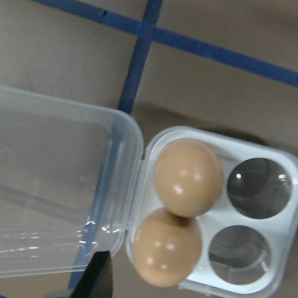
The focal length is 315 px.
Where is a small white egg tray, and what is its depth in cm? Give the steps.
Pixel: (296, 199)
Edges: (196, 291), (235, 139)
Size in the image = sqrt((235 - 196)^2 + (291 - 139)^2) = 157 px
Physical size ≈ 10.6 cm
Depth = focal length * physical size / size in the image = 315 * 10.6 / 157 = 21.3 cm
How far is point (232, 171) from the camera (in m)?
0.21
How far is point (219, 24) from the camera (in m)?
0.22
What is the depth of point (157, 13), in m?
0.22
